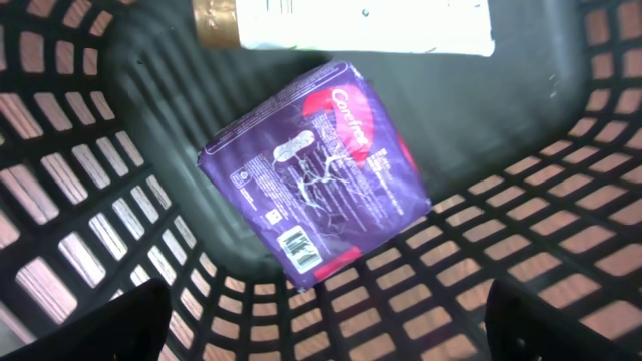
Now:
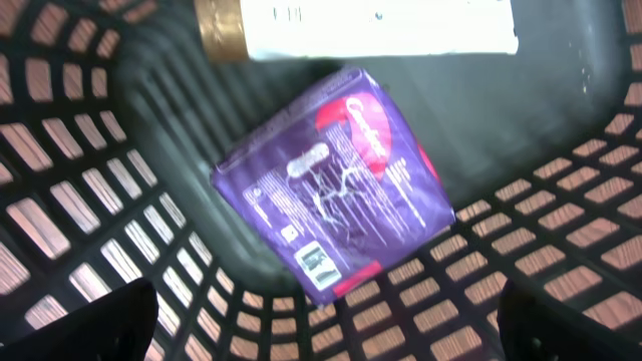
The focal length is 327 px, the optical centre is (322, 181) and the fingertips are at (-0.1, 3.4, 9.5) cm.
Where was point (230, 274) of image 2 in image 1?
[213, 258]
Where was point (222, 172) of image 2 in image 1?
[210, 155]
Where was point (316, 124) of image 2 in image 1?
[302, 112]
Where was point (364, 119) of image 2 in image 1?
[349, 110]
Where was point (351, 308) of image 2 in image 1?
[330, 291]
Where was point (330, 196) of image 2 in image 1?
[314, 181]
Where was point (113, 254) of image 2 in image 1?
[101, 227]
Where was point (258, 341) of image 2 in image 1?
[238, 322]
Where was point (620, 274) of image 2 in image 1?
[575, 257]
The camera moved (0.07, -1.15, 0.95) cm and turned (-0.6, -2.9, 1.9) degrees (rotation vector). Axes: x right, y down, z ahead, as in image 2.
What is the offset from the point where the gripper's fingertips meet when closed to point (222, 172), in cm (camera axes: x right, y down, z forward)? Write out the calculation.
In image 1: (210, 155)
Lens distortion: small
Corrected for the turn = (210, 155) rotated by (0.6, 2.9, -1.9) degrees = (227, 155)
Parallax in y = 155 - 172 = -17 px
Pixels from centre = 155 - 181 = -26 px
Depth = (focal length * move down - pixels from centre * move ahead) / parallax = (327 * (-1.15) - (-26) * 0.95) / (-17) = (-376.05 - (-24.7)) / (-17) = -351.35 / (-17) = 20.7 cm
Right of the camera = (x - centre x) * depth / focal length = (222 - 322) * 20.7 / 327 = -6.3 cm
Down from the camera = (y - centre y) * depth / focal length = (172 - 181) * 20.7 / 327 = -0.6 cm
Offset = (right, down, depth) - fingertips = (-6.3, -0.6, 20.7) - (-0.1, 3.4, 9.5) = (-6.2, -4.0, 11.2) cm
Would closing now pinch that exact spot? no
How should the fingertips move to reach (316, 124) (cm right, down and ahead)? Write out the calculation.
In image 1: (302, 112)
Lens distortion: small
Corrected for the turn = (302, 112) rotated by (0.6, 2.9, -1.9) degrees = (316, 109)
Parallax in y = 109 - 124 = -15 px
Pixels from centre = 109 - 181 = -72 px
Depth = (focal length * move down - pixels from centre * move ahead) / parallax = (327 * (-1.15) - (-72) * 0.95) / (-15) = (-376.05 - (-68.4)) / (-15) = -307.65 / (-15) = 20.5 cm
Right of the camera = (x - centre x) * depth / focal length = (316 - 322) * 20.5 / 327 = -0.4 cm
Down from the camera = (y - centre y) * depth / focal length = (124 - 181) * 20.5 / 327 = -3.6 cm
Offset = (right, down, depth) - fingertips = (-0.4, -3.6, 20.5) - (-0.1, 3.4, 9.5) = (-0.3, -7.0, 11.0) cm
Would closing now pinch that exact spot? no
